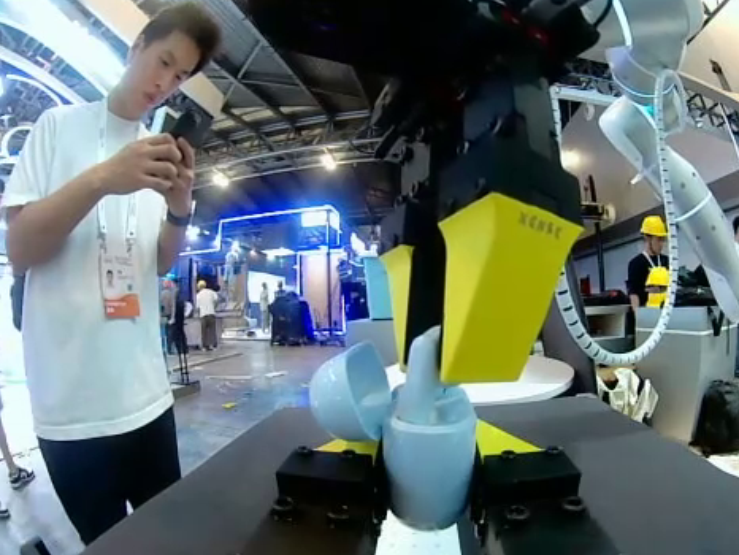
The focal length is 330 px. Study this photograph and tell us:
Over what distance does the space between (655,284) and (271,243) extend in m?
6.576

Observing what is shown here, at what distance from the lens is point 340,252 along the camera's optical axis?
666.6cm

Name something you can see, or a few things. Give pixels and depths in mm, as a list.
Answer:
- earbud (421, 360): 75 mm
- pale blue case (427, 471): 66 mm

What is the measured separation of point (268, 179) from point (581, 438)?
754.6 centimetres

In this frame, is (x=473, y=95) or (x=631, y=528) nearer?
(x=473, y=95)

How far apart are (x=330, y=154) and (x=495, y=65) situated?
7.237 metres

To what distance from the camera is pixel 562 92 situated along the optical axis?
105.97 inches

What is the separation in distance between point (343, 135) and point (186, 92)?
378.7 cm

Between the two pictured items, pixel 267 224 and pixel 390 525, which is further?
pixel 267 224

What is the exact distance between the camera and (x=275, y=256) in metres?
6.767

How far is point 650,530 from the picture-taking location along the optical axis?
14.6 centimetres

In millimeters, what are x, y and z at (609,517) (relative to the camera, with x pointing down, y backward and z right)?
(229, -191, 215)

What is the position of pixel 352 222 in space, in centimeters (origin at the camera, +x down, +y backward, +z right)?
(-113.2, -689.1, -36.0)

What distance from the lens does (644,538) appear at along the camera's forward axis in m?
0.141

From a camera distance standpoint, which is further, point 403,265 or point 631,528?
point 631,528

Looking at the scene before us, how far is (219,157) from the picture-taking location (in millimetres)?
6550

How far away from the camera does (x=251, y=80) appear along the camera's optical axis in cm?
499.7

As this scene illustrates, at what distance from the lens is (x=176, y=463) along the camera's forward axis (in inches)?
22.43
